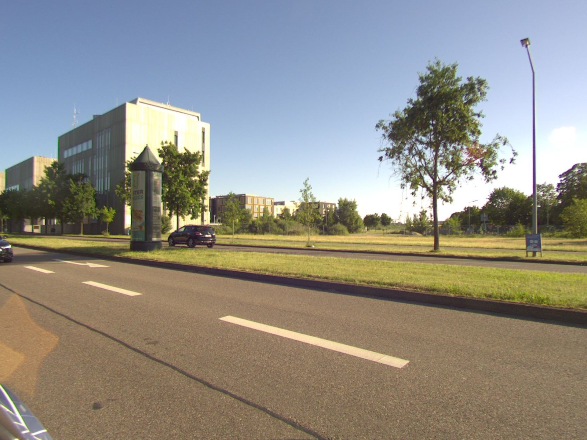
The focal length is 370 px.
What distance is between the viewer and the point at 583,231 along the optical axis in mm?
47076

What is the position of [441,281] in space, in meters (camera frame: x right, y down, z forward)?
(3.19, 1.29, 7.87)

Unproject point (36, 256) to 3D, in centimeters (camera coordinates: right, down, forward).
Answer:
(-1416, 195, 2044)

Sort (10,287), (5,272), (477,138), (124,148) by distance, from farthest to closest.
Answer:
1. (124,148)
2. (477,138)
3. (5,272)
4. (10,287)

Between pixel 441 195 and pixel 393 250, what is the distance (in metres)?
5.01

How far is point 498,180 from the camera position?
19838 millimetres

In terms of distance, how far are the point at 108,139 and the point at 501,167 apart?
236 feet

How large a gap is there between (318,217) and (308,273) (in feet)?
63.6

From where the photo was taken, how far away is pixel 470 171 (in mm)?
21563

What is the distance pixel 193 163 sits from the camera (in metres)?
41.0

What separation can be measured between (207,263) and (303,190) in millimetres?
16823

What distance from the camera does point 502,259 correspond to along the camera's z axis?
18.3 meters

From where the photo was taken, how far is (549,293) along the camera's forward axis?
20.6ft

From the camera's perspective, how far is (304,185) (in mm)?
29065

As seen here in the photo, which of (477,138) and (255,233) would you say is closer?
(477,138)

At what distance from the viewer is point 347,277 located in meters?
8.63

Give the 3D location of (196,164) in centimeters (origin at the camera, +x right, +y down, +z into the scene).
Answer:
(-1097, -607, 4156)

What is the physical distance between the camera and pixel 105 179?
72.6m

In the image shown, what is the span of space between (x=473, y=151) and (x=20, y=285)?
20079 mm

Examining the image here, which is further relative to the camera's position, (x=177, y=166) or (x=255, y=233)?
(x=255, y=233)

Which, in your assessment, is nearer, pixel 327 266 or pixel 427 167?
pixel 327 266

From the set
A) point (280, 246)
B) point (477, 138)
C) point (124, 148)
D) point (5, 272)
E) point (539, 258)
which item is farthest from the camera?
point (124, 148)

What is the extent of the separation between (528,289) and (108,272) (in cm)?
1181
